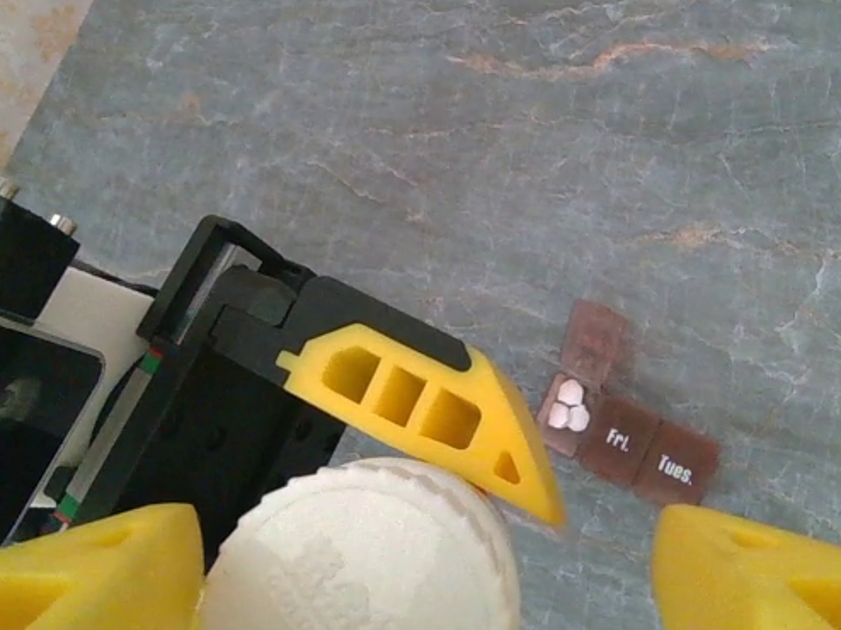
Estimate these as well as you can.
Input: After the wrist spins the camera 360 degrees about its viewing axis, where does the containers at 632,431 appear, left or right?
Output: Right.
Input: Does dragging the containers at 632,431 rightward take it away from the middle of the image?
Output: Yes.
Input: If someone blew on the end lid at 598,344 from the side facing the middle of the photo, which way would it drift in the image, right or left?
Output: Right.
